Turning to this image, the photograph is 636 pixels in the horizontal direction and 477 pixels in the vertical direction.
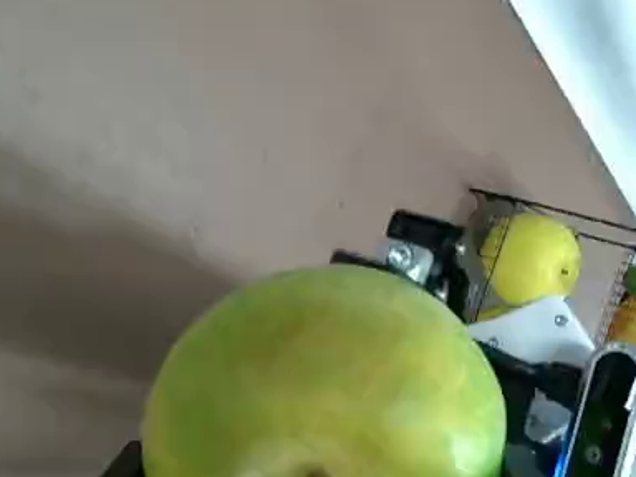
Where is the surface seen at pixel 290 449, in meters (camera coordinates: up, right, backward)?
(-0.037, -0.005, -0.114)

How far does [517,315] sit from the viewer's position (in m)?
0.272

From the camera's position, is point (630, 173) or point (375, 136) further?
point (630, 173)

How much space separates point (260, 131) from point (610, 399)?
0.387 m

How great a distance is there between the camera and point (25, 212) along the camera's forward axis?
16.57 inches

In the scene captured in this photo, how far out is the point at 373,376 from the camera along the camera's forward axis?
0.384 feet

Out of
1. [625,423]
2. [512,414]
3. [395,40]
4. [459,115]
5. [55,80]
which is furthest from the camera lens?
[459,115]

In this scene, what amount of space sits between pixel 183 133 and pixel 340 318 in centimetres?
38.6

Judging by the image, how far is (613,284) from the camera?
1.120 m

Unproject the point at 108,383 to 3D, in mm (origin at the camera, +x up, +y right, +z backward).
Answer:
(-108, -155, -487)

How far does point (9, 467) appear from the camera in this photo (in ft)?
1.474

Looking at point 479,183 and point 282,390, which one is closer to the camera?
point 282,390

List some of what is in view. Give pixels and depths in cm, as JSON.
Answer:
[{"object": "green apple", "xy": [325, 449], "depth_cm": 11.3}]

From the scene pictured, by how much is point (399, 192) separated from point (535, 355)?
425mm

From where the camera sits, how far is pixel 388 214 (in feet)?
2.171

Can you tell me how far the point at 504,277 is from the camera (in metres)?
0.727

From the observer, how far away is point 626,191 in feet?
3.567

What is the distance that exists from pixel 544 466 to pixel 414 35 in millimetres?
501
